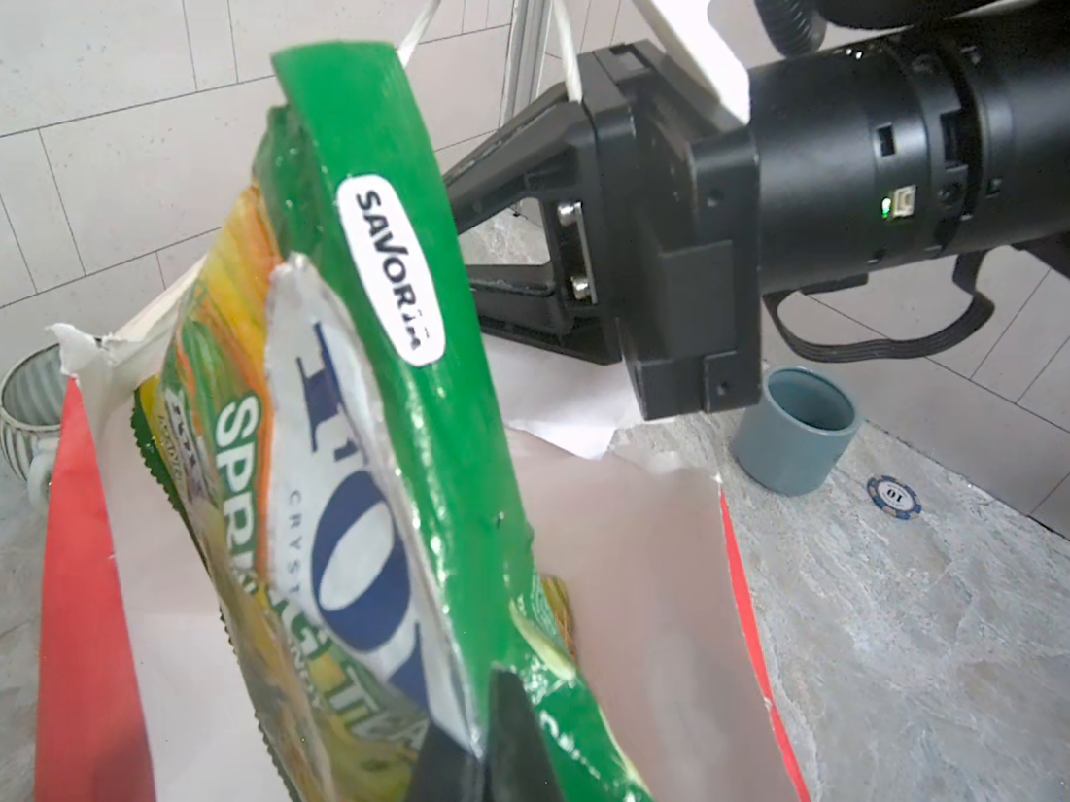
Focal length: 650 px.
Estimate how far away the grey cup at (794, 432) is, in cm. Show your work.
Physical span ≈ 9.8 cm
Endpoints: (762, 487), (826, 379)
Span in pixels = sqrt((826 - 762)^2 + (487 - 379)^2) = 126 px
Distance = focal length * physical span / span in pixels = 650 * 9.8 / 126 = 50.6 cm
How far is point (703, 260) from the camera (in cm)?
13.9
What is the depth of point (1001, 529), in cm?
53.5
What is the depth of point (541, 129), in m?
0.168
